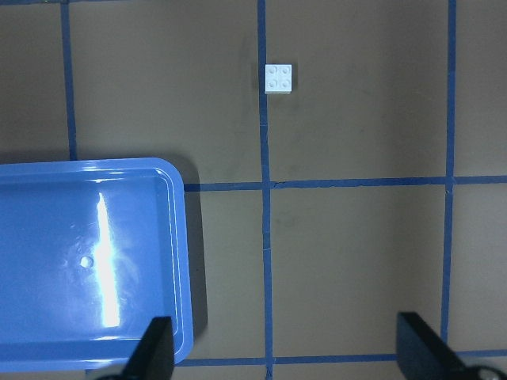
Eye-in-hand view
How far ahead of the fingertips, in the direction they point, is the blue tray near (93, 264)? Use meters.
Along the gripper's pointing direction, the blue tray near (93, 264) lies ahead of the fingertips by 0.317 m.
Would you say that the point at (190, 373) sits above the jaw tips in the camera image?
No.
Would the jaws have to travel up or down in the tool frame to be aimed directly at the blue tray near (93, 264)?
In gripper coordinates, the vertical direction toward the blue tray near (93, 264) is down.
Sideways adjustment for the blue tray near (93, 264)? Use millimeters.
The side-to-side move that centers the gripper on the blue tray near (93, 264) is 225 mm to the left.
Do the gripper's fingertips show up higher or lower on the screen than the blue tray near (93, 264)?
The gripper's fingertips are lower in the picture.
